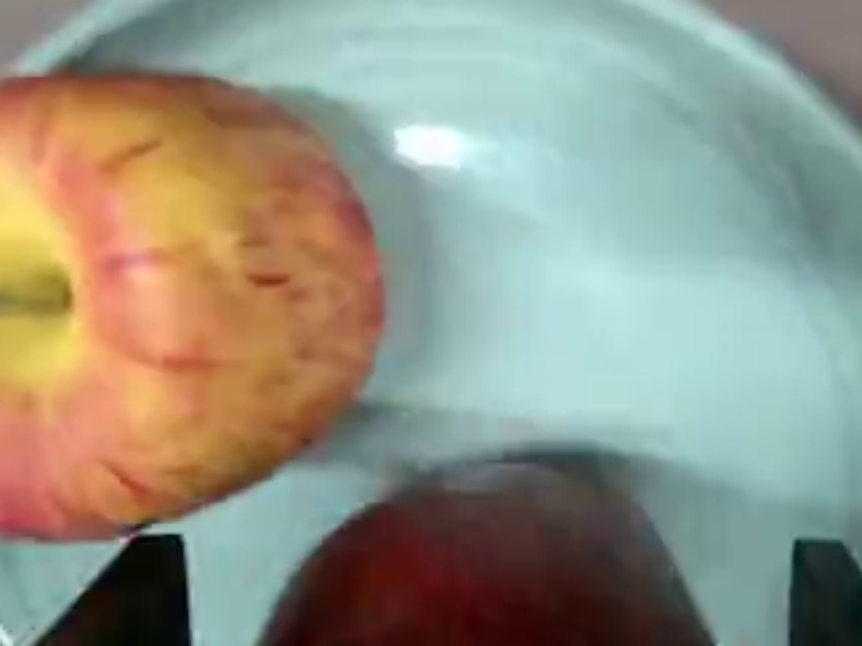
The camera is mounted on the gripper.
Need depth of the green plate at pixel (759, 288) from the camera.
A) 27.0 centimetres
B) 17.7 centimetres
B)
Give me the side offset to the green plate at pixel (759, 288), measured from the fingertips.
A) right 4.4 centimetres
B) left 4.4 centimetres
A)
